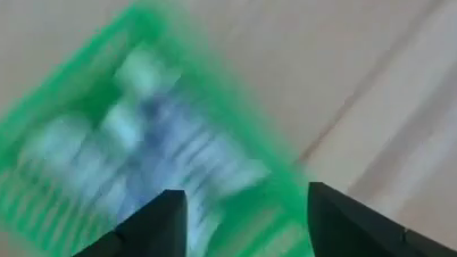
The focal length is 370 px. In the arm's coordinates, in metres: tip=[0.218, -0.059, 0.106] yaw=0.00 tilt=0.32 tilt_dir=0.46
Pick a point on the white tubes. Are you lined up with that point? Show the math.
White tubes: at (134, 151)
Spot straight below the gripper: (177, 128)
Offset right in the picture ≈ -0.024 m
Offset up in the picture ≈ -0.012 m
Picture right, in the arm's axes = (cos(yaw), sin(yaw)) = (cos(0.00), sin(0.00)) = (1.000, 0.000)
Picture up, in the arm's axes = (-sin(yaw), cos(yaw)) = (0.000, 1.000)
Move = offset right × picture right + offset up × picture up = -0.024 × (1.000, 0.000) + (-0.012) × (0.000, 1.000) = (-0.024, -0.012) m
Goal = tip + move = (0.218, -0.059) + (-0.024, -0.012) = (0.194, -0.071) m
Length of the move = √((-0.024)² + (-0.012)²) = 0.027 m
Lined up (within 0.02 m)? 0.027 ≥ 0.02, so no
